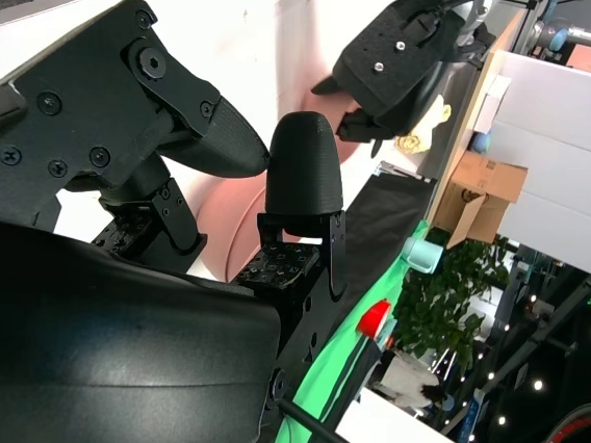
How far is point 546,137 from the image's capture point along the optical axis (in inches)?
76.60

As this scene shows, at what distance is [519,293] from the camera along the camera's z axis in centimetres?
469.8

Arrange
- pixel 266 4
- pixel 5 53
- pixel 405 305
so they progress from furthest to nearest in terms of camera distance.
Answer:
pixel 405 305 → pixel 266 4 → pixel 5 53

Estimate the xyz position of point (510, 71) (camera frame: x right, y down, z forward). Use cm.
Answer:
(99.0, -69.3, 187.4)

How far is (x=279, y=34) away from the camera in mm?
373

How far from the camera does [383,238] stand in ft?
3.367

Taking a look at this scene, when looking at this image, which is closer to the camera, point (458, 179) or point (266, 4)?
point (266, 4)

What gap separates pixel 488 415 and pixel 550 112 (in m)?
4.033

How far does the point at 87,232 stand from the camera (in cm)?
25.3

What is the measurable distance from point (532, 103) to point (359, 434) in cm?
168.5

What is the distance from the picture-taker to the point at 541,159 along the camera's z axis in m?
1.997

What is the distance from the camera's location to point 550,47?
2.045 metres

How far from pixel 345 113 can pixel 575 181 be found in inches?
80.35

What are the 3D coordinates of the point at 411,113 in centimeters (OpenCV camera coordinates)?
(10.4, -9.7, 36.9)

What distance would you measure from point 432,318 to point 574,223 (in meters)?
1.527

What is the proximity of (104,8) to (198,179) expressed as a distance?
158 mm

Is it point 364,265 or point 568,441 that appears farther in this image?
point 568,441

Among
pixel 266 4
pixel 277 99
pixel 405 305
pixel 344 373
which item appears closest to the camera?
pixel 266 4

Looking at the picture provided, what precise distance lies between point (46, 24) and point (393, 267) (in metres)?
0.937

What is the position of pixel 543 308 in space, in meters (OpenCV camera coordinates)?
(2.758, 0.966, 4.573)

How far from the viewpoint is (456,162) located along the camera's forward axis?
1888 millimetres

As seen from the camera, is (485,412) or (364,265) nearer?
(364,265)

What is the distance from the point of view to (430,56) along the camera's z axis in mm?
335
